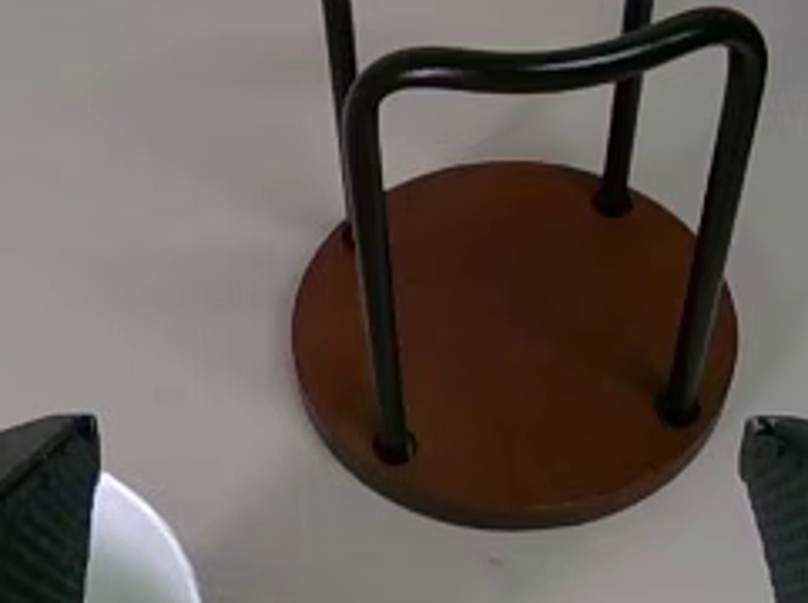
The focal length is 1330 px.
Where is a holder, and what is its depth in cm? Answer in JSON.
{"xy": [548, 276], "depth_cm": 32.3}
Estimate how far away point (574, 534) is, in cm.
29.3
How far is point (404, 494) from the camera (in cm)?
29.5
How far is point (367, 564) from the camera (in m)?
0.29
